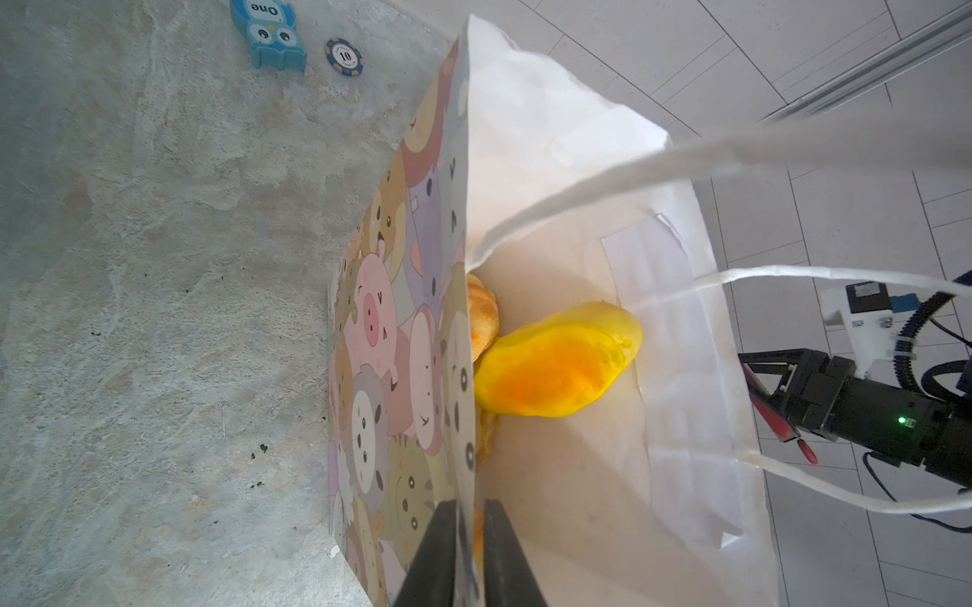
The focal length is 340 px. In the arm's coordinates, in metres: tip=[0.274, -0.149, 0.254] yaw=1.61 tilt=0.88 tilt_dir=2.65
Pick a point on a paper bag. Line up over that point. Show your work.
Paper bag: at (400, 325)
Where the gripper would land: (404, 484)
Gap right in the picture ≈ -0.003 m
Gap up in the picture ≈ 0.062 m
Picture right, in the arm's axes = (cos(yaw), sin(yaw)) = (cos(1.61), sin(1.61)) = (-0.039, 0.999)
Picture up, in the arm's axes = (-sin(yaw), cos(yaw)) = (-0.999, -0.039)
Move = gap right × picture right + gap up × picture up = -0.003 × (-0.039, 0.999) + 0.062 × (-0.999, -0.039) = (-0.062, -0.005) m
New position = tip + move = (0.274, -0.149) + (-0.062, -0.005) = (0.212, -0.154) m
Distance to move = √((-0.062)² + (-0.005)²) = 0.062 m
Lined up to begin with (within 0.02 m)? 0.062 ≥ 0.02, so no
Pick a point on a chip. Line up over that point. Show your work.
Chip: at (345, 56)
Where the gripper would land: (404, 484)
Gap right in the picture ≈ -0.018 m
Gap up in the picture ≈ 0.375 m
Picture right, in the arm's axes = (cos(yaw), sin(yaw)) = (cos(1.61), sin(1.61)) = (-0.039, 0.999)
Picture up, in the arm's axes = (-sin(yaw), cos(yaw)) = (-0.999, -0.039)
Move = gap right × picture right + gap up × picture up = -0.018 × (-0.039, 0.999) + 0.375 × (-0.999, -0.039) = (-0.374, -0.033) m
New position = tip + move = (0.274, -0.149) + (-0.374, -0.033) = (-0.100, -0.182) m
Distance to move = √((-0.374)² + (-0.033)²) = 0.375 m
Lined up to begin with (within 0.02 m)? 0.375 ≥ 0.02, so no
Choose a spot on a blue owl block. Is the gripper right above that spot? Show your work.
Blue owl block: at (269, 34)
Where the gripper would land: (404, 484)
Gap right in the picture ≈ -0.085 m
Gap up in the picture ≈ 0.348 m
Picture right, in the arm's axes = (cos(yaw), sin(yaw)) = (cos(1.61), sin(1.61)) = (-0.039, 0.999)
Picture up, in the arm's axes = (-sin(yaw), cos(yaw)) = (-0.999, -0.039)
Move = gap right × picture right + gap up × picture up = -0.085 × (-0.039, 0.999) + 0.348 × (-0.999, -0.039) = (-0.344, -0.098) m
New position = tip + move = (0.274, -0.149) + (-0.344, -0.098) = (-0.070, -0.247) m
Distance to move = √((-0.344)² + (-0.098)²) = 0.358 m
Lined up (within 0.02 m)? 0.358 ≥ 0.02, so no
